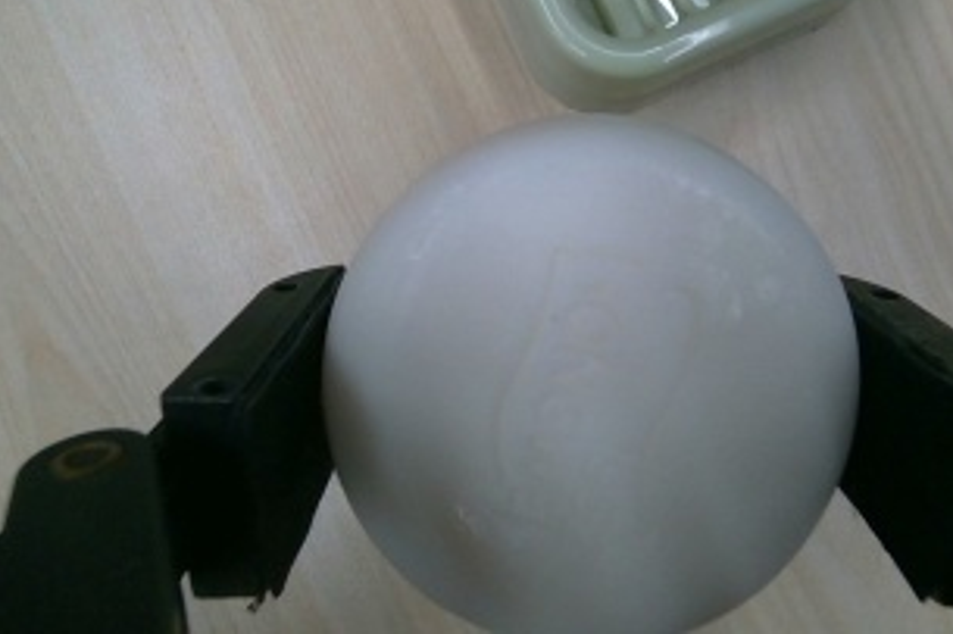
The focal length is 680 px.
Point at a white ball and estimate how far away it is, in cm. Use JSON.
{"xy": [592, 391], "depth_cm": 7.0}
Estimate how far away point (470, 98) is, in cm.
16.7
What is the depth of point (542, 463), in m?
0.071
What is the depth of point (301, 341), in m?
0.077
